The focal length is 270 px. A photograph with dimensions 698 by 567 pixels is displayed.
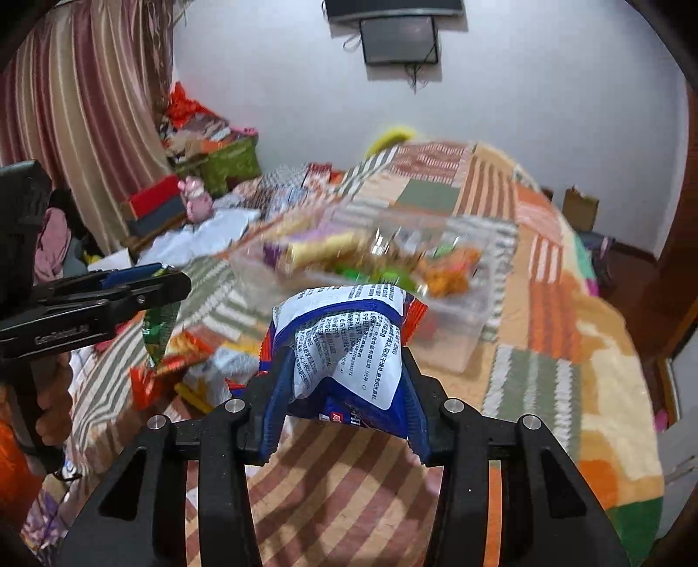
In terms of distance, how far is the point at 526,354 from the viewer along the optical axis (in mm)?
212

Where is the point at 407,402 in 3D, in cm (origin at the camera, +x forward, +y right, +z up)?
(9.1, 2.4, -4.2)

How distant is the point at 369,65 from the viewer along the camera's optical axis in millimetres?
1119

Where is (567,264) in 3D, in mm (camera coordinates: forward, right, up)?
(342, 391, 43)

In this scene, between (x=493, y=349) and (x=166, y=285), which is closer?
(x=166, y=285)

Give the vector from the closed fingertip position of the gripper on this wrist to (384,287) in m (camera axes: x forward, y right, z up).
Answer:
(0.008, 0.021, 0.037)

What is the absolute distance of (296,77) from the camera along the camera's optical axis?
1279 millimetres

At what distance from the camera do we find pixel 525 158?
3.783 feet

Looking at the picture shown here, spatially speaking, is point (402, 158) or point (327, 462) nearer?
point (327, 462)

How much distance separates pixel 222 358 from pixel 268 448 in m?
0.203

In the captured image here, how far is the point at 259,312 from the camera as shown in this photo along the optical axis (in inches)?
12.19

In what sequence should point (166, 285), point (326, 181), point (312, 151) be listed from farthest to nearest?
point (312, 151) → point (326, 181) → point (166, 285)

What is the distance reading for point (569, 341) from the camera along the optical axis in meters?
0.207

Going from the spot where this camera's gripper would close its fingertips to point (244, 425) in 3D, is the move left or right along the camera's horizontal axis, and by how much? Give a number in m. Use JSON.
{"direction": "left", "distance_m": 0.030}

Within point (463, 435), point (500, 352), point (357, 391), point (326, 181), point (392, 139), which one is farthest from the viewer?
point (392, 139)

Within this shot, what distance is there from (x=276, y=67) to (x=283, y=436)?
1904mm

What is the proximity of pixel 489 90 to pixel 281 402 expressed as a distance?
5.380ft

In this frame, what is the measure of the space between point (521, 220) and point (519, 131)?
1225 mm

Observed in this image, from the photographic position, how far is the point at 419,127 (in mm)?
1297

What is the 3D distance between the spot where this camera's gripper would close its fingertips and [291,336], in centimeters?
2.9

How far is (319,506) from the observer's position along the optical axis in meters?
0.131

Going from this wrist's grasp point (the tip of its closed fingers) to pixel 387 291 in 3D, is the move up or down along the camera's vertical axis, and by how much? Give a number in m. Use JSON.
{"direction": "up", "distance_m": 0.035}

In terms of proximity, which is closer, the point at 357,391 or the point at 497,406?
the point at 357,391

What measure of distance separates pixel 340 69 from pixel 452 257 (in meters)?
1.554

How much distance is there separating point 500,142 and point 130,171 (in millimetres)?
2281

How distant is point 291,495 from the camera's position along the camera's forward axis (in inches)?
5.50

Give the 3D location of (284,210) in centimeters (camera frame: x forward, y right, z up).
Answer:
(102.1, -22.2, 31.4)
